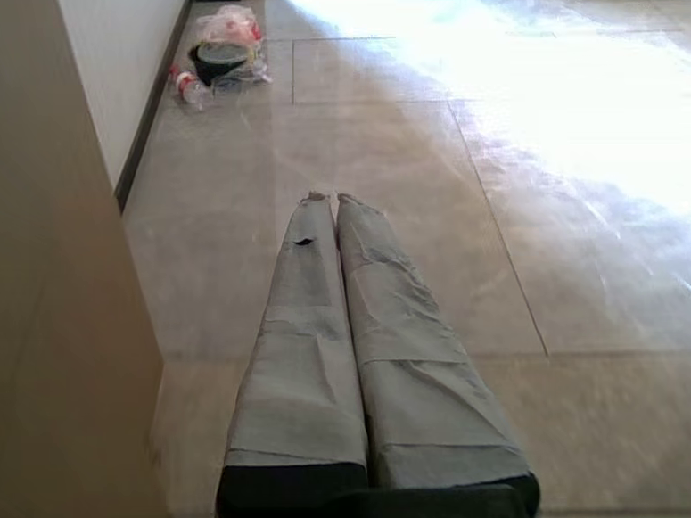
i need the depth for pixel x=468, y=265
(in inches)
43.2
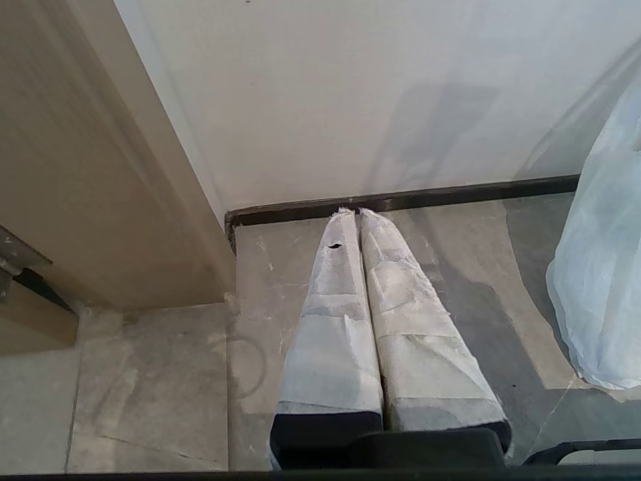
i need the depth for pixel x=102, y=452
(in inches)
25.2
